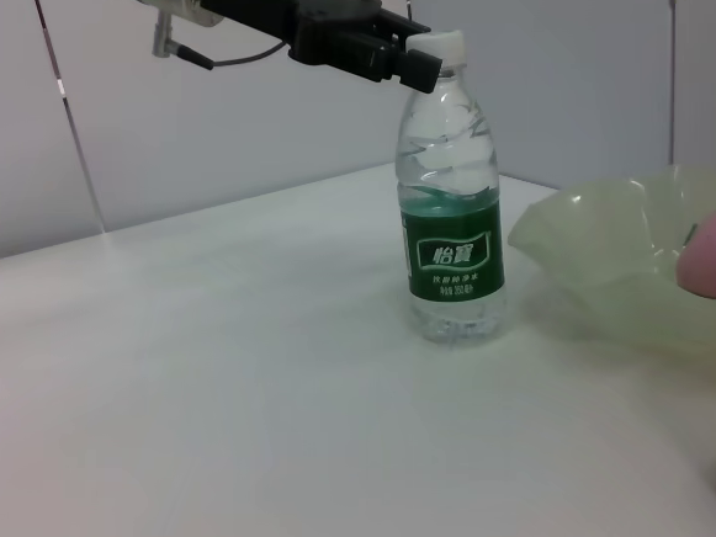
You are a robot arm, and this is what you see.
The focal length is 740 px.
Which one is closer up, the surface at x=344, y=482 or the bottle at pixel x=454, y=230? surface at x=344, y=482
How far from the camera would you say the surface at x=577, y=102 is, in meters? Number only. 0.675
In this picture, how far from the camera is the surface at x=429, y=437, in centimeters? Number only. 37.1
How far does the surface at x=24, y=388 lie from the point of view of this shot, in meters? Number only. 0.489
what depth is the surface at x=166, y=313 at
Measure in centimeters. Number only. 57.6
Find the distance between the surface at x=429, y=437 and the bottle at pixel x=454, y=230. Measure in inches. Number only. 4.6
